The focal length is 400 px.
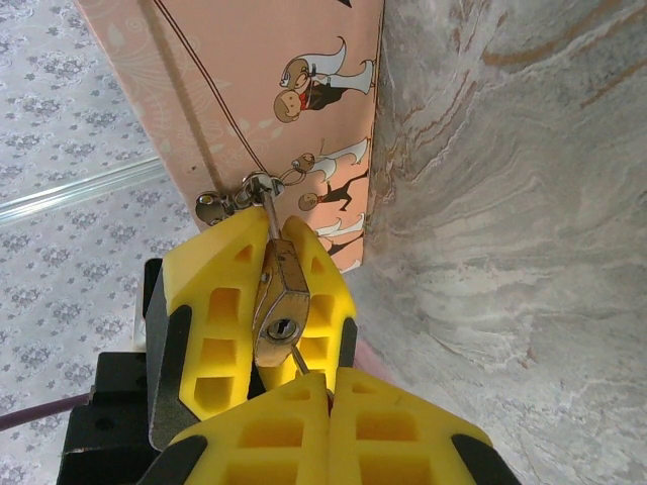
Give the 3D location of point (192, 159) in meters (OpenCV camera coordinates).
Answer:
(-0.048, -0.030, 0.142)

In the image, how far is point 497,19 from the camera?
0.09 metres

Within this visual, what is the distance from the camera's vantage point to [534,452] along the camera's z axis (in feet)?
0.46

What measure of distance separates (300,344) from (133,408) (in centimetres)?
6.6

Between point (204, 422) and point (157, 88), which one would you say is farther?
point (157, 88)

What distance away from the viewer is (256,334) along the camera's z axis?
112mm

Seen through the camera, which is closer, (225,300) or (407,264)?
(225,300)

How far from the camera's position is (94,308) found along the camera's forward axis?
72.4 centimetres

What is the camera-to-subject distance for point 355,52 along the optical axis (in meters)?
0.14

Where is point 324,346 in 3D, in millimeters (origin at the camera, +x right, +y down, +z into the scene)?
(0, 34, 130)

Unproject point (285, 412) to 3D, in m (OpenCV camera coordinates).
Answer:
(-0.007, 0.031, 0.072)

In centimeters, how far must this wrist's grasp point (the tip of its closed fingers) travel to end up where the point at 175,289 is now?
5.1

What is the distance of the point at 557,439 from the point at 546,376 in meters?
0.02

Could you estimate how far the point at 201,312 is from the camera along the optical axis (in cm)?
10.9

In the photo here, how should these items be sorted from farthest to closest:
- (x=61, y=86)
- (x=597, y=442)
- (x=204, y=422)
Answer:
1. (x=61, y=86)
2. (x=597, y=442)
3. (x=204, y=422)

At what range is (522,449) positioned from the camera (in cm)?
14.7

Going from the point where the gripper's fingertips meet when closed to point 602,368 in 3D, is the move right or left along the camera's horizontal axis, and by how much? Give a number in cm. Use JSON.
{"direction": "right", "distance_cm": 6.6}

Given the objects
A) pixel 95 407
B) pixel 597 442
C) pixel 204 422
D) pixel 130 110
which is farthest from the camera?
pixel 130 110

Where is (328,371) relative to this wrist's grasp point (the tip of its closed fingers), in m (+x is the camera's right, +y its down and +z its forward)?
(0.000, 0.006, 0.035)

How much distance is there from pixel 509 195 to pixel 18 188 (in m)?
0.91

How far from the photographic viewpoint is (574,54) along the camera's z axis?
72 mm

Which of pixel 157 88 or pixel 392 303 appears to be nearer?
pixel 157 88

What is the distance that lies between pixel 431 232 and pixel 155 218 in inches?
29.31

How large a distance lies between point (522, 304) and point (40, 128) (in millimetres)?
785

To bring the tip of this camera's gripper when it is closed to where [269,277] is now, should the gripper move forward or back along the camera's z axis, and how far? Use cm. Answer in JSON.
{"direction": "forward", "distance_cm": 2.1}

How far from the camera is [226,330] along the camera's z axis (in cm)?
11.2

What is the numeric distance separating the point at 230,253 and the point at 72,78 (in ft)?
2.14
